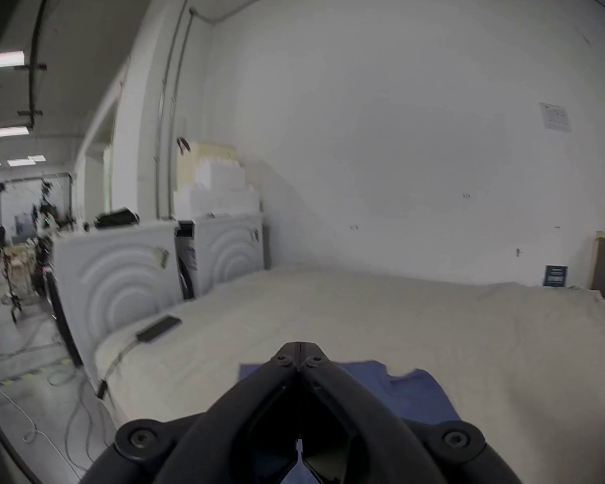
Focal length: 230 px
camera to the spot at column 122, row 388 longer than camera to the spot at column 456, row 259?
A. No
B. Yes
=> A. No
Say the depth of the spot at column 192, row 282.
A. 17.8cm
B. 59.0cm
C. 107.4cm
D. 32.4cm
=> C. 107.4cm
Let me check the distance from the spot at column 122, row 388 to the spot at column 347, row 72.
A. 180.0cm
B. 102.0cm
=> A. 180.0cm
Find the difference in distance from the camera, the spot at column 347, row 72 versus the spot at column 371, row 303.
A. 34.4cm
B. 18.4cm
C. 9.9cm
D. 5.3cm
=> A. 34.4cm
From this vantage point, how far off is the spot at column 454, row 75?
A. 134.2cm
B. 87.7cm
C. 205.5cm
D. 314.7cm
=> B. 87.7cm
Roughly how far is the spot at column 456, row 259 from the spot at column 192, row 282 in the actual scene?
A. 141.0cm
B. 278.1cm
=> A. 141.0cm
